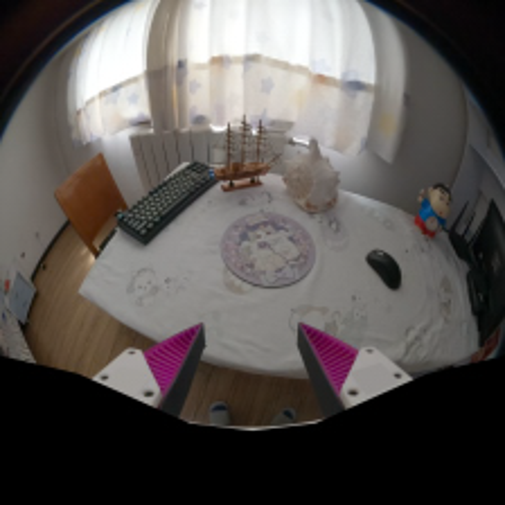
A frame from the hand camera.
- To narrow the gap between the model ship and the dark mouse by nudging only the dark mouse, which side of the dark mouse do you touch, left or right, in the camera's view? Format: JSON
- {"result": "right"}
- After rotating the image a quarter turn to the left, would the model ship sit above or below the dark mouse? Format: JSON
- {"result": "below"}
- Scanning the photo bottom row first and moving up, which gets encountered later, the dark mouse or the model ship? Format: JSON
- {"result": "the model ship"}
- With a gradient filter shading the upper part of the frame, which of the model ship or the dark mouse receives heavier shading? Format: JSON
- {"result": "the model ship"}
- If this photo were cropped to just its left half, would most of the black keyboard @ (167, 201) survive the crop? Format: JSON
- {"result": "yes"}
